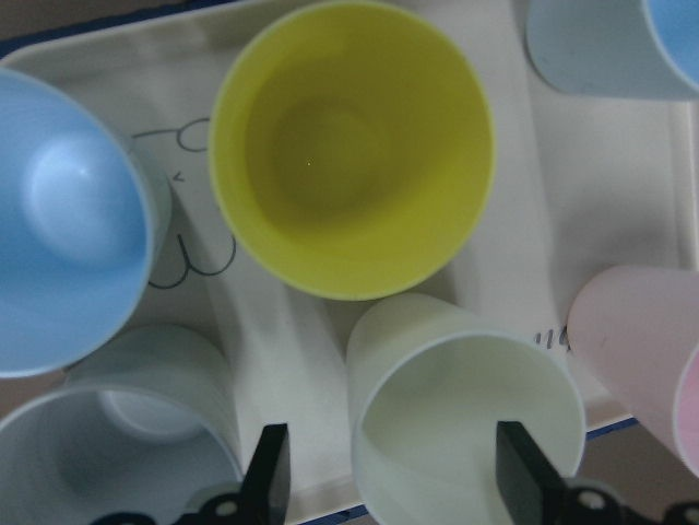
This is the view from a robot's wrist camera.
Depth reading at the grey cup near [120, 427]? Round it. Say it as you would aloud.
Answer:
Twenty-two centimetres
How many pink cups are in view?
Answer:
One pink cup
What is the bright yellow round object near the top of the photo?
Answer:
It is an empty yellow cup seen from above.
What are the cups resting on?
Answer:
They are on a white tray with black line drawings on it.
